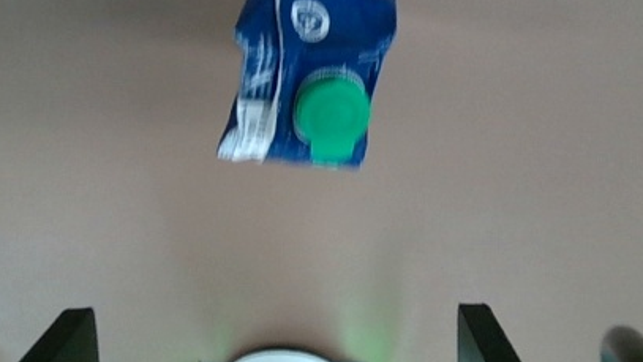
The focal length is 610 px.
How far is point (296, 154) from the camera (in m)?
0.268
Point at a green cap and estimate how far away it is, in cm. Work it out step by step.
Pixel: (334, 105)
Endpoints: (294, 120), (368, 120)
Apparent size = 368 - 294 = 74 px
Real size: about 3.1 cm
Distance from the camera = focal length * real size / apparent size = 610 * 3.1 / 74 = 25.6 cm
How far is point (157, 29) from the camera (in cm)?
46.1
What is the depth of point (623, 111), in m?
0.489
